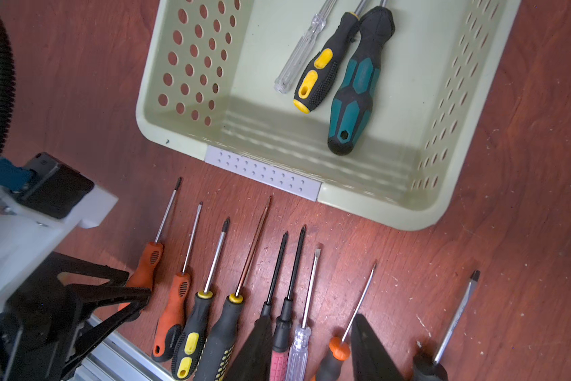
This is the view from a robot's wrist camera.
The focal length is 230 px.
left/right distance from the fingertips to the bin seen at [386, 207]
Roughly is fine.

Right by 4 centimeters.

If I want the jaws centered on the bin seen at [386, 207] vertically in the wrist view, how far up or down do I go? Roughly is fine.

Up by 3 centimeters.

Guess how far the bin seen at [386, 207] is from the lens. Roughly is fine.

12 centimeters.

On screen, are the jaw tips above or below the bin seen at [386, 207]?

Below.

